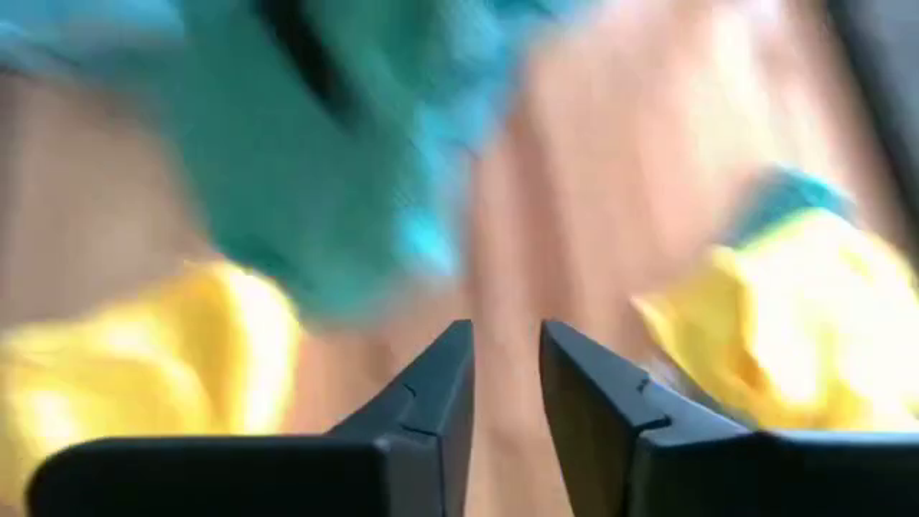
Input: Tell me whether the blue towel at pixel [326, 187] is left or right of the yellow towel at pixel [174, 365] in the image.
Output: Right
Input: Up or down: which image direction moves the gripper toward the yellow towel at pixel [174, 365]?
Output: Down
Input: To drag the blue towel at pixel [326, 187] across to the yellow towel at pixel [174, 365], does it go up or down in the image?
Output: Down
